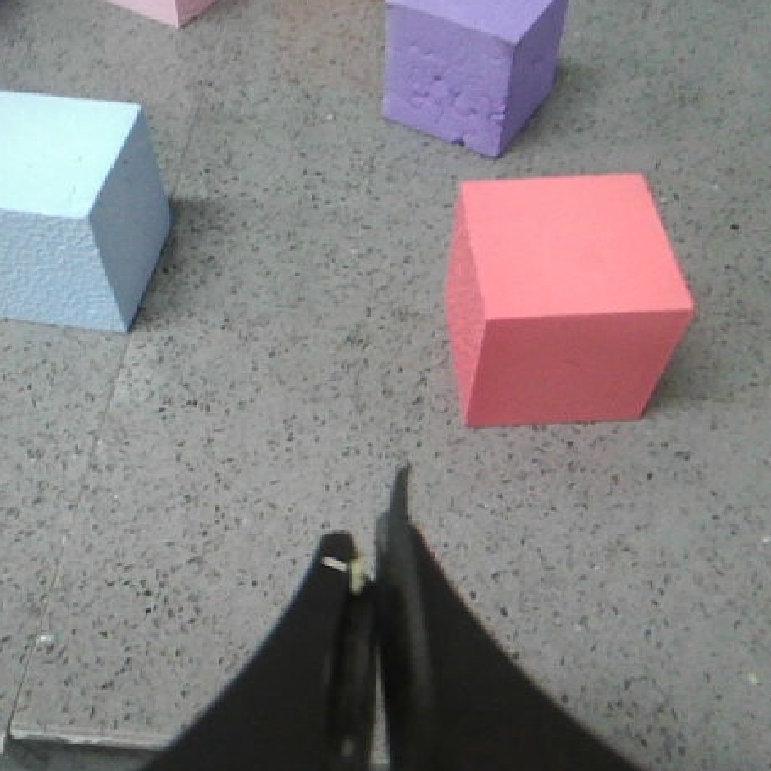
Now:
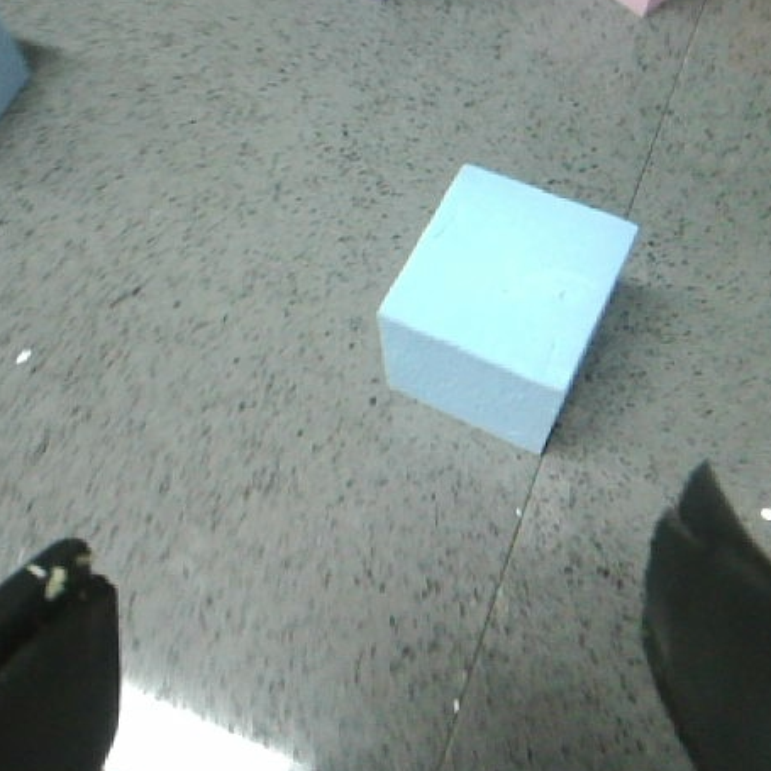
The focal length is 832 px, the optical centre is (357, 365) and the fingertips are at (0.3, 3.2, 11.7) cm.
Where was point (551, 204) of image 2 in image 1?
[68, 104]
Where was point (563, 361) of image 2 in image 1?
[83, 198]
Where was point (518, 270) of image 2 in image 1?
[41, 148]
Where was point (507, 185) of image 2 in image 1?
[28, 97]
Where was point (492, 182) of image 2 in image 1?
[14, 97]
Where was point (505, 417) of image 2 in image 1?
[74, 290]
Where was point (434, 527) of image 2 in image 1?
[32, 409]
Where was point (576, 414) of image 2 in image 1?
[158, 297]
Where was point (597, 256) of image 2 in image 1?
[111, 128]
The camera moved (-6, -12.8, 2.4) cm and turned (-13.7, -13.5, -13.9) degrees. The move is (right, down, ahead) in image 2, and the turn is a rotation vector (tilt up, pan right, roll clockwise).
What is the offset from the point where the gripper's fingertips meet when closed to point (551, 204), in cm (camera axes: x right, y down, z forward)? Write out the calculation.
Same point in image 1: (68, 104)
Lens distortion: small
Corrected for the turn = (68, 104) rotated by (13.7, 13.5, 13.9) degrees = (353, -163)
Parallax in y = -163 − 204 = -367 px
Pixels from centre = -163 − 365 = -528 px
Depth = (focal length × move down − pixels from centre × move ahead) / parallax = (832 × (-12.8) − (-528) × 2.4) / (-367) = (-10649.6 − (-1267.2)) / (-367) = -9382.4 / (-367) = 25.6 cm
Right of the camera = (x − centre x) × depth / focal length = (551 − 357) × 25.6 / 832 = 6.0 cm
Down from the camera = (y − centre y) × depth / focal length = (204 − 365) × 25.6 / 832 = -5.0 cm
Offset = (right, down, depth) − fingertips = (6.0, -5.0, 25.6) − (0.3, 3.2, 11.7) = (5.7, -8.2, 13.9) cm
Between the fingers? no
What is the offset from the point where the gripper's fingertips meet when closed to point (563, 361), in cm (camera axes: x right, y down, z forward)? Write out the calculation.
Same point in image 1: (83, 198)
Lens distortion: small
Corrected for the turn = (83, 198) rotated by (13.7, 13.5, 13.9) degrees = (347, -52)
Parallax in y = -52 − 361 = -413 px
Pixels from centre = -52 − 365 = -417 px
Depth = (focal length × move down − pixels from centre × move ahead) / parallax = (832 × (-12.8) − (-417) × 2.4) / (-413) = (-10649.6 − (-1000.8)) / (-413) = -9648.8 / (-413) = 23.4 cm
Right of the camera = (x − centre x) × depth / focal length = (563 − 357) × 23.4 / 832 = 5.8 cm
Down from the camera = (y − centre y) × depth / focal length = (361 − 365) × 23.4 / 832 = -0.1 cm
Offset = (right, down, depth) − fingertips = (5.8, -0.1, 23.4) − (0.3, 3.2, 11.7) = (5.5, -3.3, 11.7) cm
Between the fingers? no
